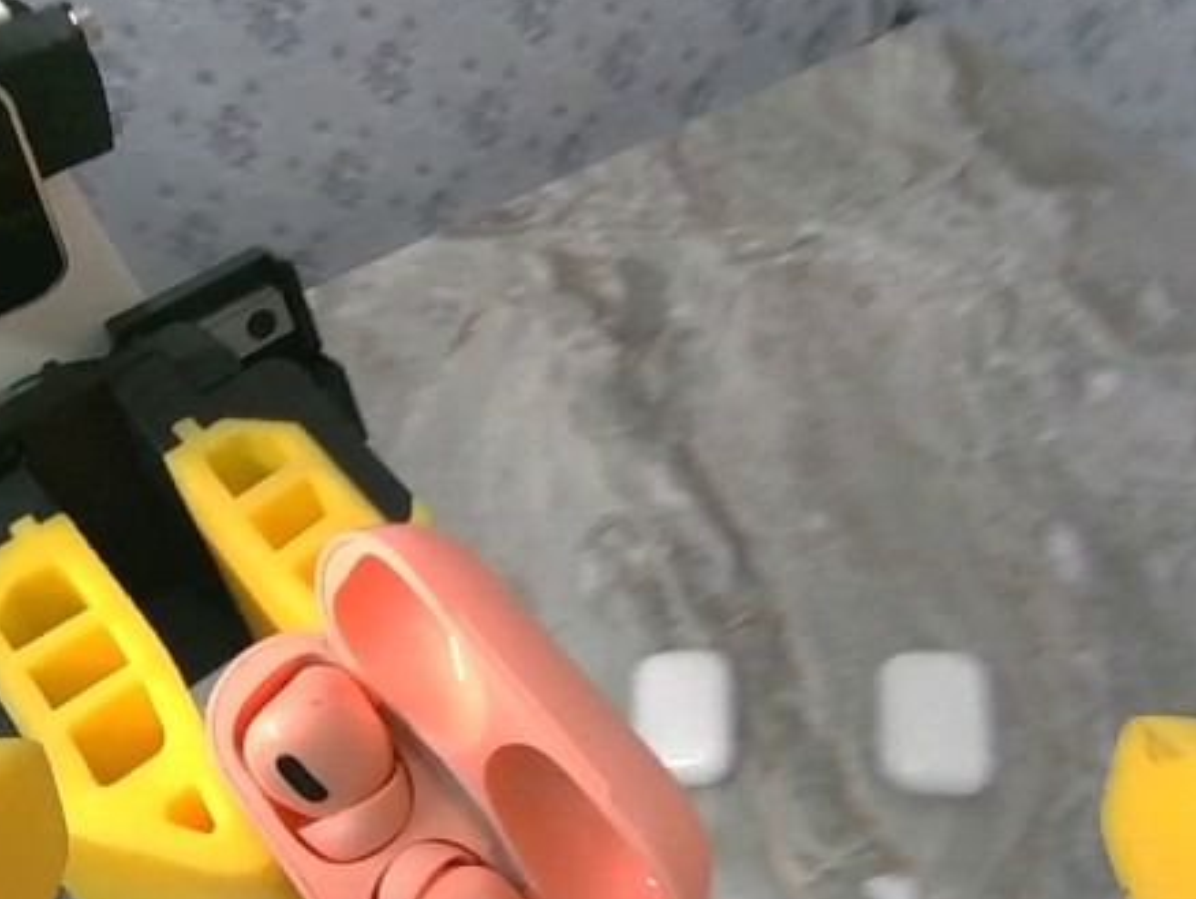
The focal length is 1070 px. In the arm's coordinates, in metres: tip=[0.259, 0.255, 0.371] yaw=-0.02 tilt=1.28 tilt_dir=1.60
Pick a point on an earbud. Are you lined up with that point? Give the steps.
Earbud: pixel (323, 758)
Spot straight below the gripper: (617, 871)
Gap right in the picture ≈ -0.032 m
Gap up in the picture ≈ 0.012 m
Picture right, in the arm's axes = (cos(yaw), sin(yaw)) = (cos(-0.02), sin(-0.02)) = (1.000, -0.020)
Picture up, in the arm's axes = (-sin(yaw), cos(yaw)) = (0.020, 1.000)
Move = gap right × picture right + gap up × picture up = -0.032 × (1.000, -0.020) + 0.012 × (0.020, 1.000) = (-0.032, 0.013) m
New position = tip + move = (0.259, 0.255) + (-0.032, 0.013) = (0.227, 0.268) m
Length of the move = √((-0.032)² + 0.013²) = 0.035 m
Lined up (within 0.02 m)? 0.035 ≥ 0.02, so no
